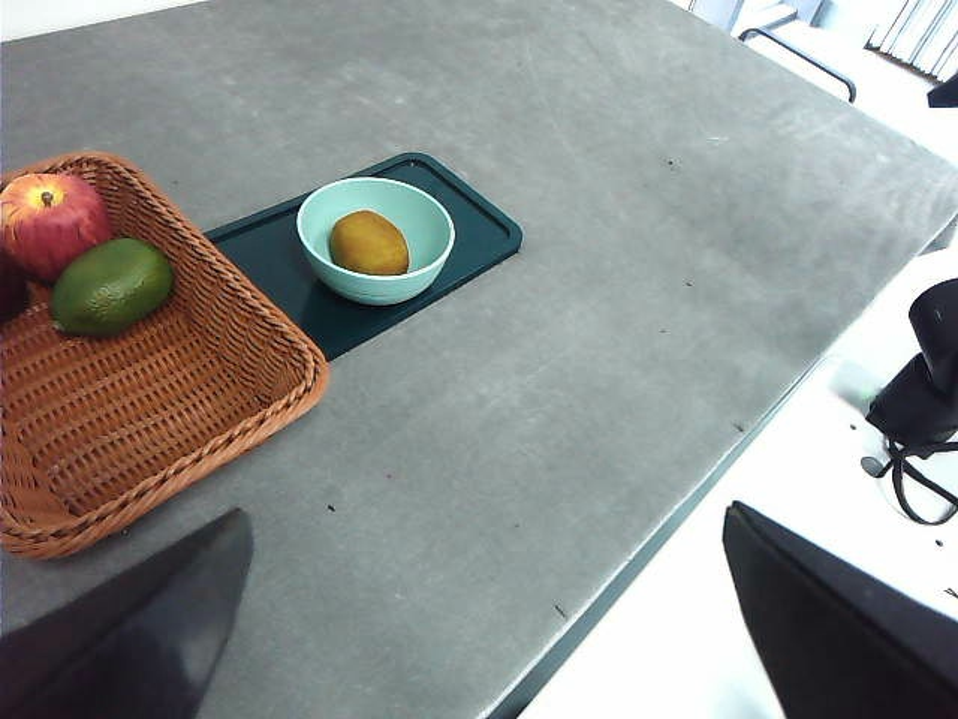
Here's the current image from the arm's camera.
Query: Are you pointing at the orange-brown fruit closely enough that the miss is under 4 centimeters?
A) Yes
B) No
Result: B
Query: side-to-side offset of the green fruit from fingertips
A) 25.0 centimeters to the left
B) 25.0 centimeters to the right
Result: A
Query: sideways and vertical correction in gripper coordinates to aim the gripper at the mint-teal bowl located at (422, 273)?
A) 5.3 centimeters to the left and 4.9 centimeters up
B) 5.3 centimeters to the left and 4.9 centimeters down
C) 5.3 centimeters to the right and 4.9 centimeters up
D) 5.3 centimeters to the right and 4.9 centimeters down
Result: B
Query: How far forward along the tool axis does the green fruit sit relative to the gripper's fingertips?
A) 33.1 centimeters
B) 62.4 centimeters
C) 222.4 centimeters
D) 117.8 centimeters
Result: A
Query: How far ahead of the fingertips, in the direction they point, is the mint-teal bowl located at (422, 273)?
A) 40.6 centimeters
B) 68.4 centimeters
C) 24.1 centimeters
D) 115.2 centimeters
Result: A
